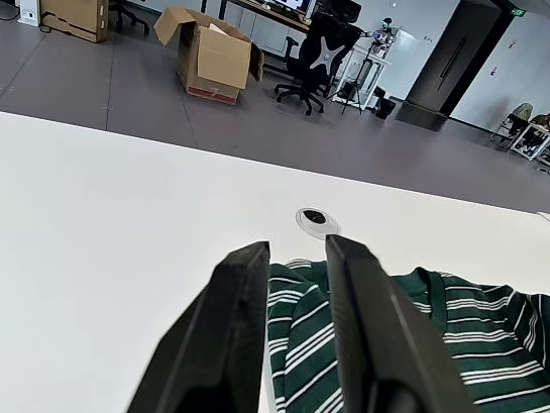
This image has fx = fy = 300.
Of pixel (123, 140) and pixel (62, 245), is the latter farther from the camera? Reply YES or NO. NO
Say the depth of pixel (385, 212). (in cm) Approximately 50.8 centimeters
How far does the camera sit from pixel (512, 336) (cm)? Approximately 31.7 centimeters
